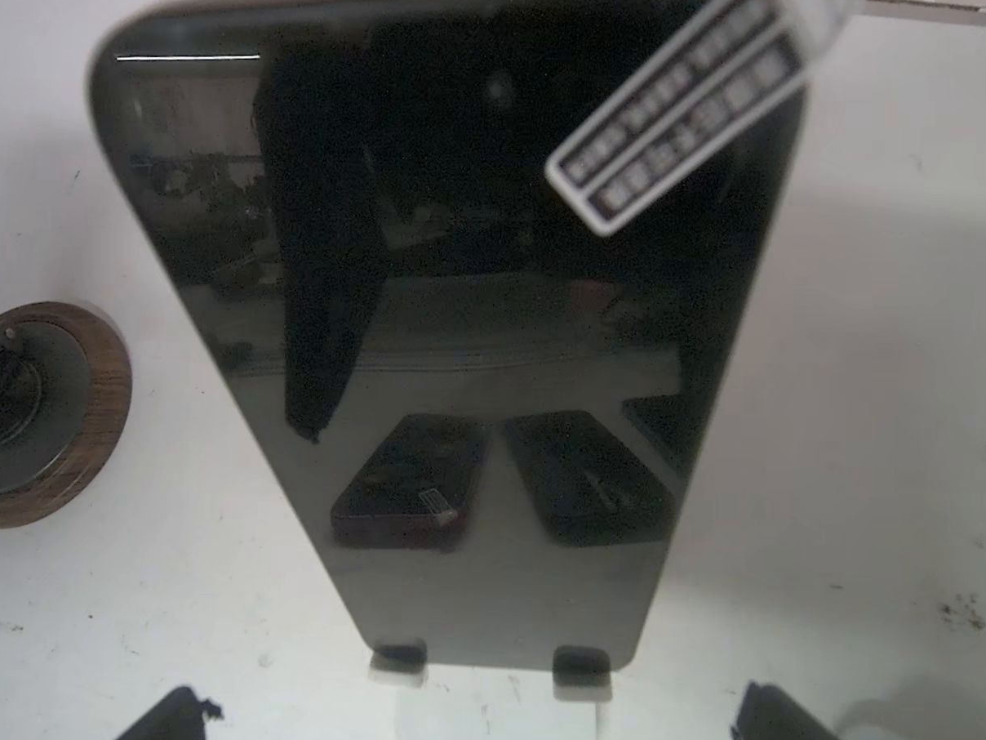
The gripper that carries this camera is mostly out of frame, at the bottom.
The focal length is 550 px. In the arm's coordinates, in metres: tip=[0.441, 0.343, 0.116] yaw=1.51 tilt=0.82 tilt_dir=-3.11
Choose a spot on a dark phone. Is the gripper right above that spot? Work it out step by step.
Dark phone: pixel (401, 505)
Where the gripper would land: (507, 668)
Gap right in the picture: about -0.014 m
Gap up in the picture: about 0.033 m
Picture right, in the arm's axes = (cos(yaw), sin(yaw)) = (cos(1.51), sin(1.51)) = (0.061, 0.998)
Picture up, in the arm's axes = (-sin(yaw), cos(yaw)) = (-0.998, 0.061)
Move = gap right * picture right + gap up * picture up = -0.014 * (0.061, 0.998) + 0.033 * (-0.998, 0.061) = (-0.034, -0.012) m
New position = tip + move = (0.441, 0.343) + (-0.034, -0.012) = (0.407, 0.331) m
Distance to move = sqrt((-0.034)^2 + (-0.012)^2) = 0.036 m
Lined up (within 0.02 m)? 0.036 >= 0.02, so no
